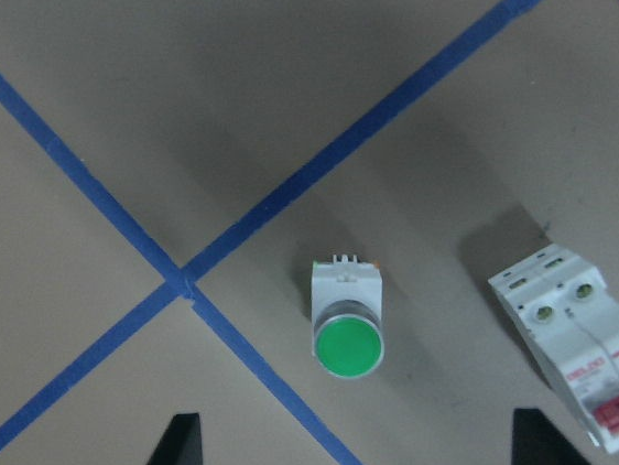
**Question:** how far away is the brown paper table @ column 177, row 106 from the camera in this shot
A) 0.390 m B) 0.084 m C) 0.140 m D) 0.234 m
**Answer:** D

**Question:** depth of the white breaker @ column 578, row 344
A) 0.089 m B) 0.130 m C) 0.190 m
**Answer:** C

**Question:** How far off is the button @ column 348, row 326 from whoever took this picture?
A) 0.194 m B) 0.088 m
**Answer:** A

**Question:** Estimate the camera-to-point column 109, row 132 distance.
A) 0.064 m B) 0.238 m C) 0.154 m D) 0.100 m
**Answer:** B

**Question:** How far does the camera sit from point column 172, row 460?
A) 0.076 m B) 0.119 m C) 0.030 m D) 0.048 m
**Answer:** B

